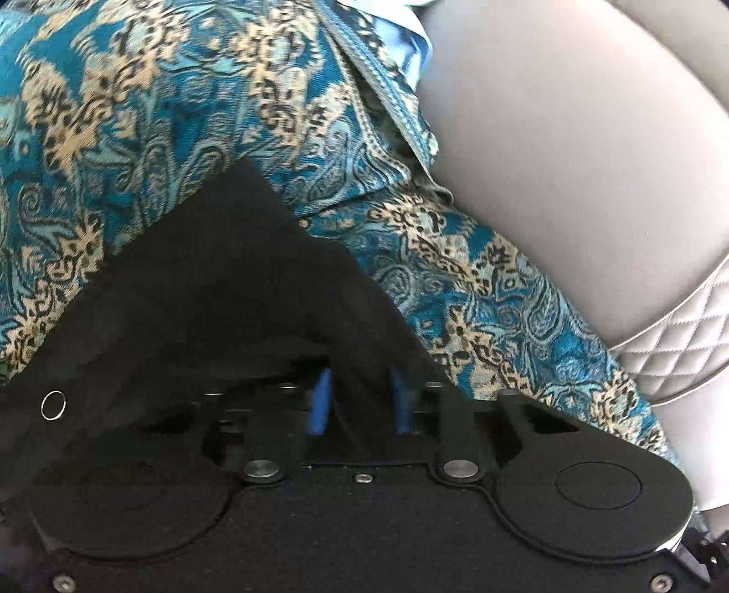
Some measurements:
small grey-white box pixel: no small grey-white box in view
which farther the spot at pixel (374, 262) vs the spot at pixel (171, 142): the spot at pixel (374, 262)
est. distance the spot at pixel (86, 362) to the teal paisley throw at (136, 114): 12.9 cm
